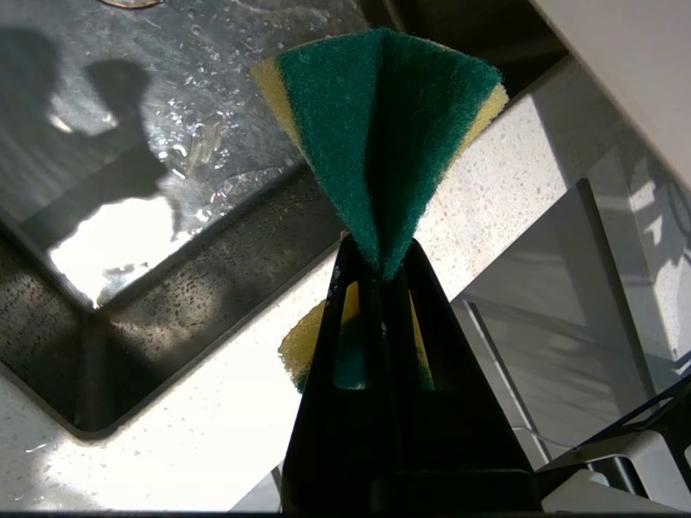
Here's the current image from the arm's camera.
Guess how far the sponge at (381,129) is from the lens.
=> 97 mm.
Need depth of point (202,94) from the camera.
=> 473 mm.
Determine whether point (500,221) or point (45,488) is closer to the camera.
=> Point (45,488).
Estimate how far the sponge at (381,129) lies from point (142,34) in the physical scene.
=> 438 mm.
Point (40,178) is how far from the camera?
=> 413 mm.
Is point (109,147) less than 740 mm out from the lens? Write 1 for yes and 0 for no.
=> 1
